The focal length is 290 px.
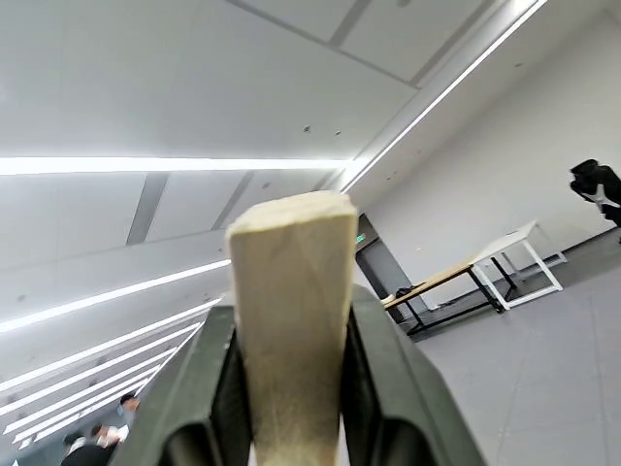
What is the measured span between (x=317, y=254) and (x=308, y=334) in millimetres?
18

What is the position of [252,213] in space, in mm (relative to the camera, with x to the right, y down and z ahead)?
(-12, -10, 67)

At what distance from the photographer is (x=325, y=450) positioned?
74 mm

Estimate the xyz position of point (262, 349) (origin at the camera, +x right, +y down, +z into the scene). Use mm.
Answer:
(-10, 20, 64)

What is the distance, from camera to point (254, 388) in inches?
2.65

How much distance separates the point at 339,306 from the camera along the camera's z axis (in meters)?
0.062

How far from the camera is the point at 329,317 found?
0.206ft

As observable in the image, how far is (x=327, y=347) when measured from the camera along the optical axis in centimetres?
6.5

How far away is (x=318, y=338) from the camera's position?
0.210 feet

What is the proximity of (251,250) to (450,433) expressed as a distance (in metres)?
0.048

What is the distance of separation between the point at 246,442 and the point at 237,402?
0.043 ft

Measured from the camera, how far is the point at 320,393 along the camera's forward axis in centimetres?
6.9

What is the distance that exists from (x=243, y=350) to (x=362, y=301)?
0.101 ft

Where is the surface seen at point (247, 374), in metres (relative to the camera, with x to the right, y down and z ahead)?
(-0.013, 0.026, 0.066)

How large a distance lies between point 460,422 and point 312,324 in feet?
0.103

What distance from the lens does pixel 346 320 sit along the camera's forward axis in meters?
0.065

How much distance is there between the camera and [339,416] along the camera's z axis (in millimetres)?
71
